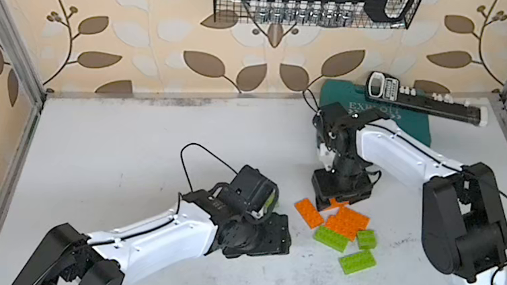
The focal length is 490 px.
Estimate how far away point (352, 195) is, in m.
0.94
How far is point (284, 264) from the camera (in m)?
0.95
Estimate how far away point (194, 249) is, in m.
0.62
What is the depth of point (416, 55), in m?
1.17
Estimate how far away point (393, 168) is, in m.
0.71
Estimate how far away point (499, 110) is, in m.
1.23
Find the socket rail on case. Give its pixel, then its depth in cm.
(380, 86), 116.0 cm
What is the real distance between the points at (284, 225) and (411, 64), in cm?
59.7
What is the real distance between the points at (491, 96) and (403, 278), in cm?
59.1
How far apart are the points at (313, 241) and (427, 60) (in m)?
0.53
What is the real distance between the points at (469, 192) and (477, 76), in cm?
66.0
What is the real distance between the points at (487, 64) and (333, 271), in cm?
65.6
